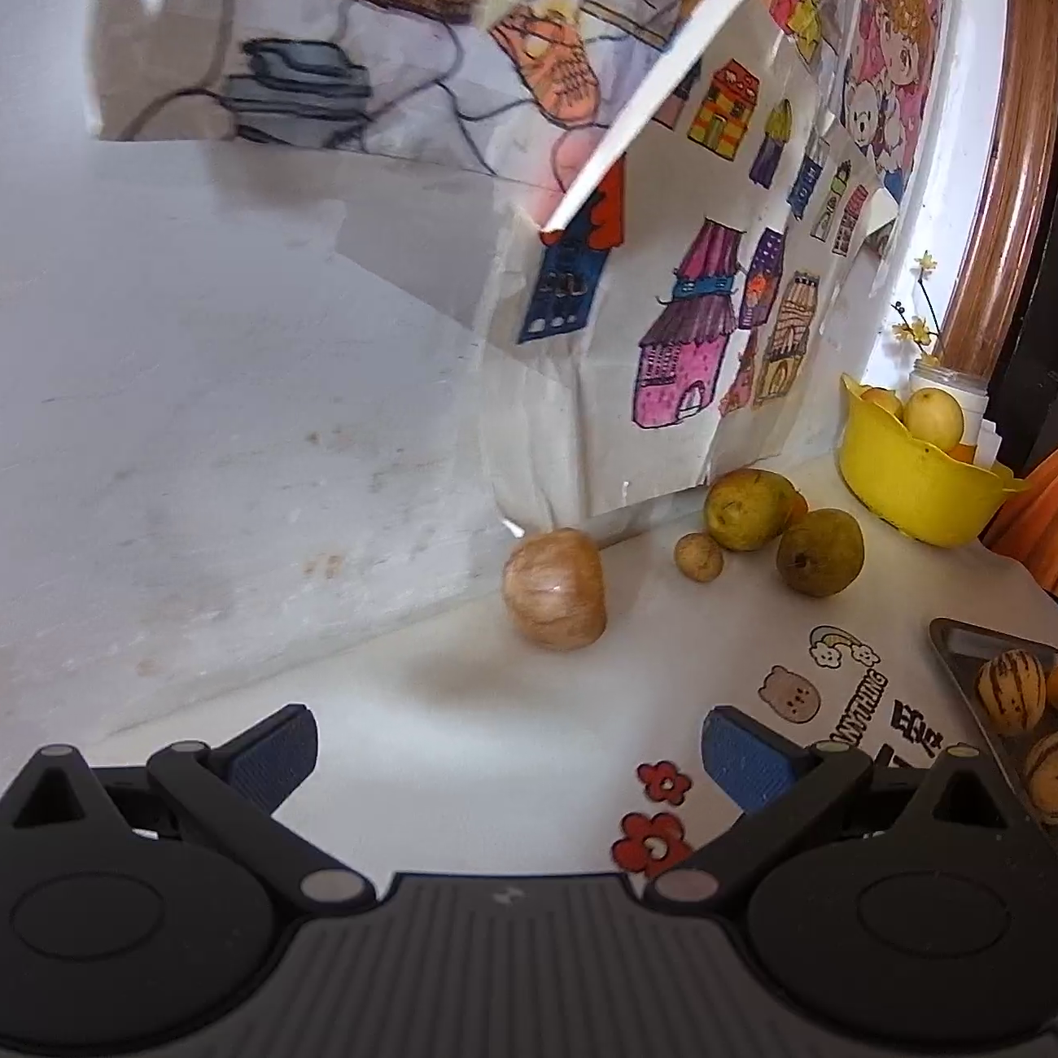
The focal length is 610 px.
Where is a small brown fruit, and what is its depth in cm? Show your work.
Position in the image: (697, 556)
Opposite edges: (679, 538), (717, 576)
Span in pixels = sqrt((717 - 679)**2 + (576 - 538)**2) = 54 px
Real span ~ 3.0 cm
Distance from the camera = focal length * real span / span in pixels = 610 * 3.0 / 54 = 33.9 cm
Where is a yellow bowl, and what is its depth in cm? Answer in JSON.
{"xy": [902, 481], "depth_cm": 43.8}
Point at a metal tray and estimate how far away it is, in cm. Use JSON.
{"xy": [993, 717], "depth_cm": 25.7}
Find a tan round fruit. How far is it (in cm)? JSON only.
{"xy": [554, 589], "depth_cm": 23.5}
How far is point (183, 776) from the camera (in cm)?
8.1
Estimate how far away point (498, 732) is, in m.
0.213
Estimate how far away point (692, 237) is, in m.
0.233
